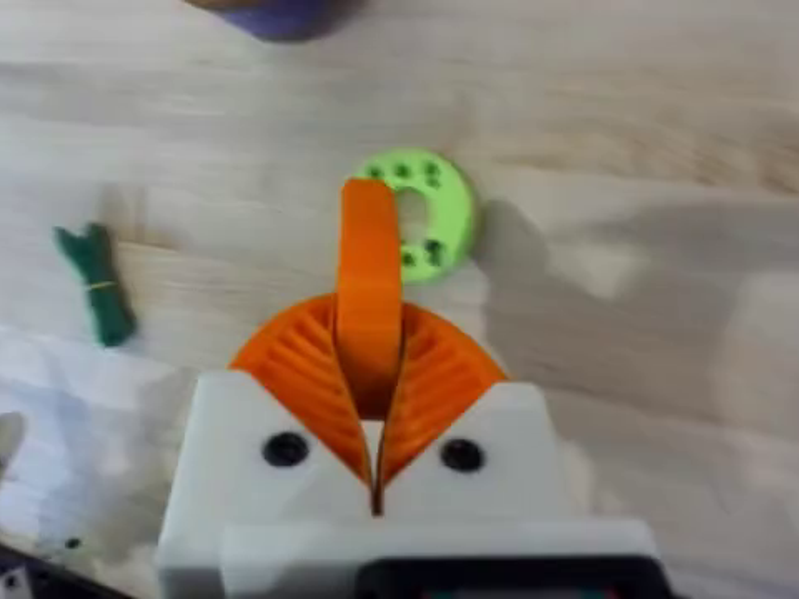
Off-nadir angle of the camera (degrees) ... 15°
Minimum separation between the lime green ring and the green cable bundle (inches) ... 8.6 inches
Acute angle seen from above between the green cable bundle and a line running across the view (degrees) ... 64°
